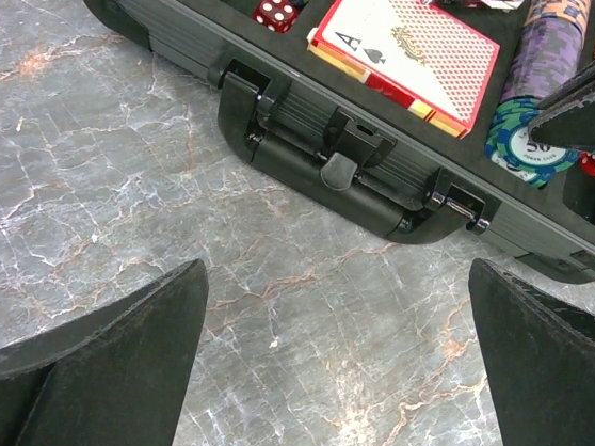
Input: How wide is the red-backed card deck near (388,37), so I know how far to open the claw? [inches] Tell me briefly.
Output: In reality, the red-backed card deck near (388,37) is 3.5 inches wide.
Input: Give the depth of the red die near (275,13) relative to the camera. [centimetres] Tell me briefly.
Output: Relative to the camera, the red die near (275,13) sits at a depth of 23.2 centimetres.
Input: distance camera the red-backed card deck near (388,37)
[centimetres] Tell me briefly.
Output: Measured from the camera, the red-backed card deck near (388,37) is 23.2 centimetres away.
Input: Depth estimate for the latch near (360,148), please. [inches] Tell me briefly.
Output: The range from the camera to the latch near (360,148) is 8.8 inches.
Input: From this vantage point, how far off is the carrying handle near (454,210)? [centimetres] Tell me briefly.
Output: In camera coordinates, the carrying handle near (454,210) has a depth of 22.9 centimetres.
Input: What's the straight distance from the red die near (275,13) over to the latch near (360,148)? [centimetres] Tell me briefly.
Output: distance from the red die near (275,13) to the latch near (360,148) is roughly 8.2 centimetres
